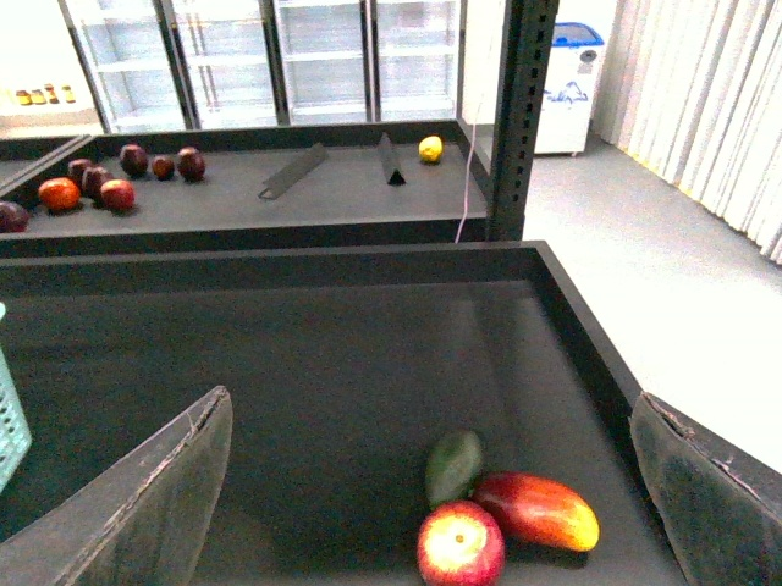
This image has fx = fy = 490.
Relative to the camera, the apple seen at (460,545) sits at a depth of 42.1 centimetres.
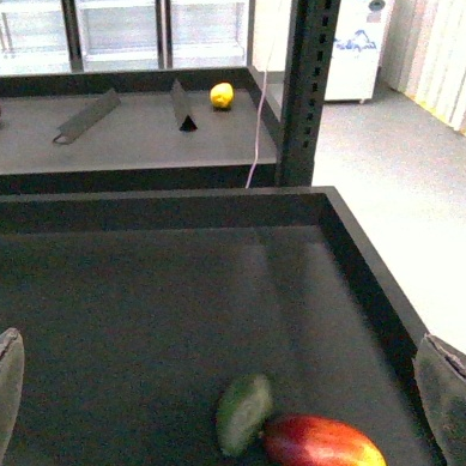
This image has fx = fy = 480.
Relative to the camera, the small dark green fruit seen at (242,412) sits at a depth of 50.5 centimetres.
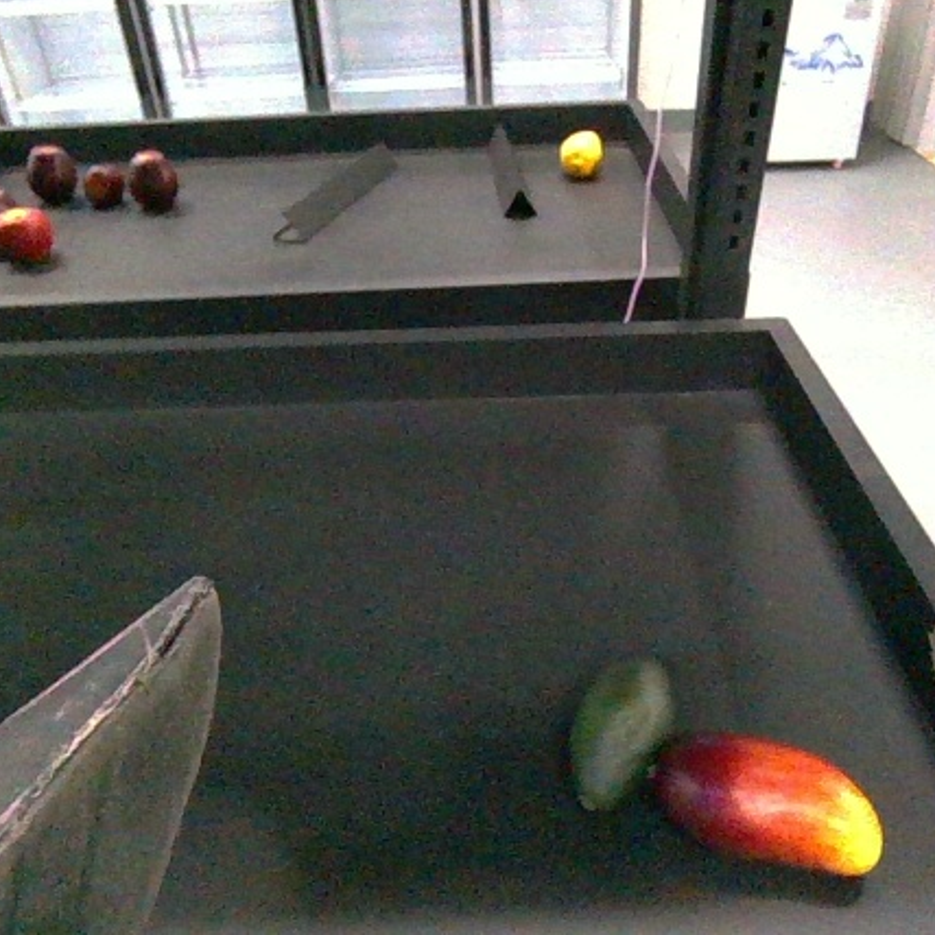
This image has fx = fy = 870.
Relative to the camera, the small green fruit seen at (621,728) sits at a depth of 50.6 centimetres.
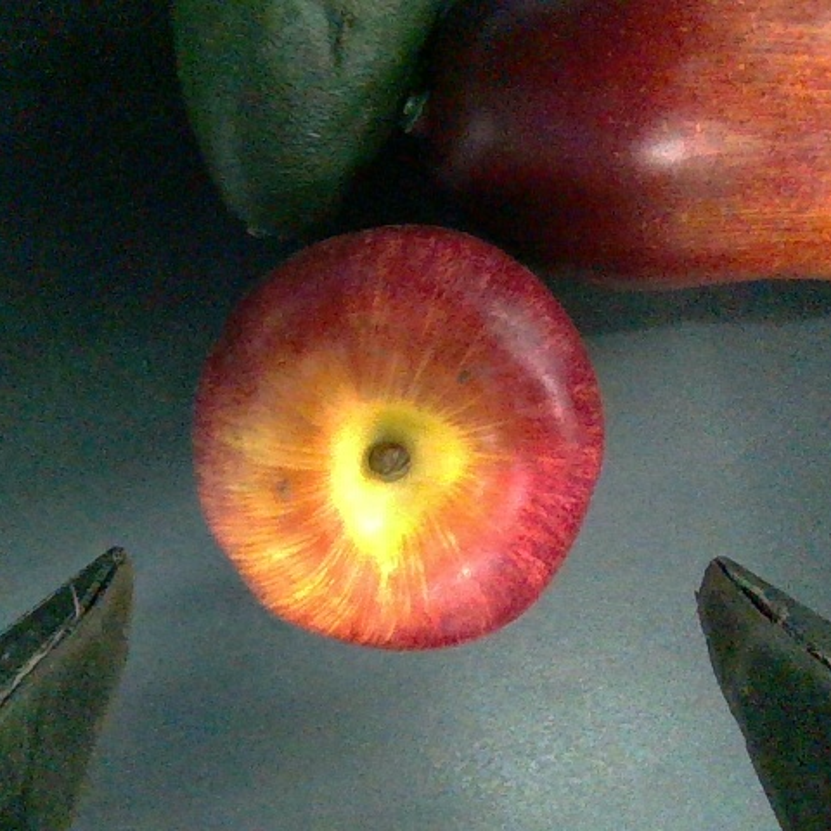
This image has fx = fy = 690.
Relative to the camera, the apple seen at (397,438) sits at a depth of 11.1 centimetres.
